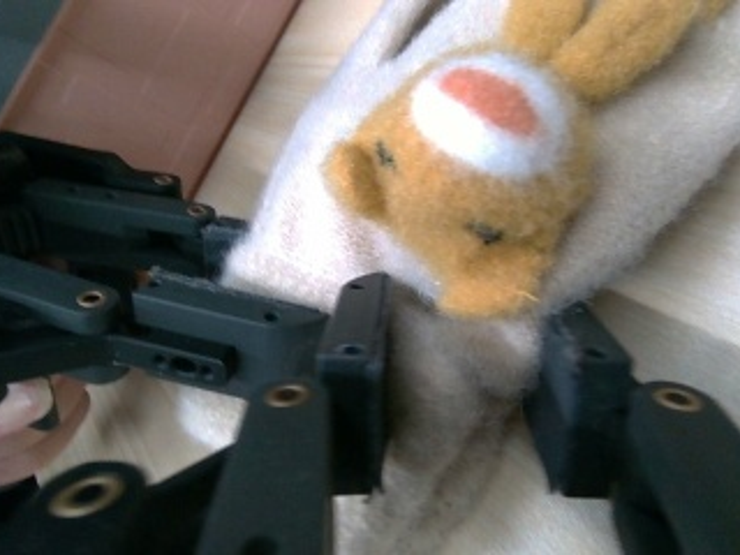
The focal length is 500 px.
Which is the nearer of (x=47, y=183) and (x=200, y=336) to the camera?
(x=200, y=336)

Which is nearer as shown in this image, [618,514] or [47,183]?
[618,514]

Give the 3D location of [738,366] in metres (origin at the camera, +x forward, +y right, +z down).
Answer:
(0.084, 0.065, 0.016)

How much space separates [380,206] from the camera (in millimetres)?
85

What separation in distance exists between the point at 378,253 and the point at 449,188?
29 millimetres

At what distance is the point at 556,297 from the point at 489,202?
23 mm

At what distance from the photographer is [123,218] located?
0.146 metres

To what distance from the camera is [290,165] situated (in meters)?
0.112

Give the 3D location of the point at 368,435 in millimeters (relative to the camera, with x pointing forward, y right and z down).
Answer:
(71, 0, 22)

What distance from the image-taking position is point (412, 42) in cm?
10.3

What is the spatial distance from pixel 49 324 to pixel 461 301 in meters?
0.084

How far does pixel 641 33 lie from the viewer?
2.87 inches

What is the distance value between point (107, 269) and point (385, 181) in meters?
0.113

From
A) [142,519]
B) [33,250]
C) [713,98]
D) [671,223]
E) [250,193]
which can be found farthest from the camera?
[250,193]

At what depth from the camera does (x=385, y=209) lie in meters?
0.085

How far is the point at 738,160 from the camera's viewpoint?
0.311 ft

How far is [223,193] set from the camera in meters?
0.222

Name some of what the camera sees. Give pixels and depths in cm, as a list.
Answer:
- plush animal (477, 163): 6.9 cm
- mitten (456, 391): 8.5 cm
